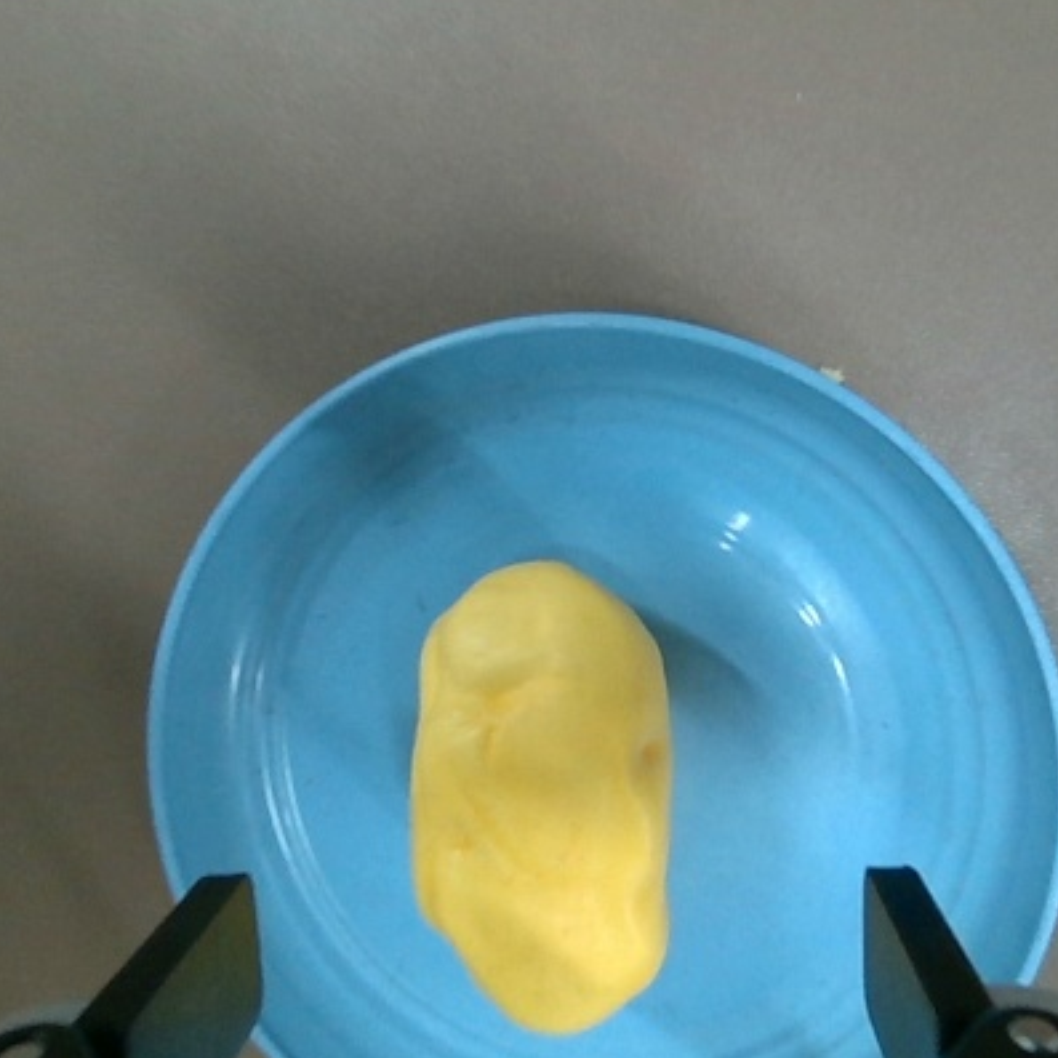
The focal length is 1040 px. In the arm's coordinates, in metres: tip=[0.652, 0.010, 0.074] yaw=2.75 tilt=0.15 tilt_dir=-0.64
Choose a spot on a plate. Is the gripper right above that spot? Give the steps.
Plate: pixel (891, 654)
Where the gripper would land: (586, 848)
Gap right in the picture ≈ 0.058 m
Gap up in the picture ≈ 0.027 m
Picture right, in the arm's axes = (cos(yaw), sin(yaw)) = (cos(2.75), sin(2.75)) = (-0.924, 0.382)
Picture up, in the arm's axes = (-sin(yaw), cos(yaw)) = (-0.382, -0.924)
Move = gap right × picture right + gap up × picture up = 0.058 × (-0.924, 0.382) + 0.027 × (-0.382, -0.924) = (-0.064, -0.003) m
New position = tip + move = (0.652, 0.010) + (-0.064, -0.003) = (0.588, 0.007) m
Distance to move = √((-0.064)² + (-0.003)²) = 0.064 m
Lined up (within 0.02 m)? 0.064 ≥ 0.02, so no
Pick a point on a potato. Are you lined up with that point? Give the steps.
Potato: pixel (539, 795)
Where the gripper would land: (586, 848)
Gap right in the picture ≈ -0.009 m
Gap up in the picture ≈ 0.010 m
Picture right, in the arm's axes = (cos(yaw), sin(yaw)) = (cos(2.75), sin(2.75)) = (-0.924, 0.382)
Picture up, in the arm's axes = (-sin(yaw), cos(yaw)) = (-0.382, -0.924)
Move = gap right × picture right + gap up × picture up = -0.009 × (-0.924, 0.382) + 0.010 × (-0.382, -0.924) = (0.004, -0.013) m
New position = tip + move = (0.652, 0.010) + (0.004, -0.013) = (0.656, -0.003) m
Distance to move = √(0.004² + (-0.013)²) = 0.014 m
Lined up (within 0.02 m)? 0.014 < 0.02, so yes
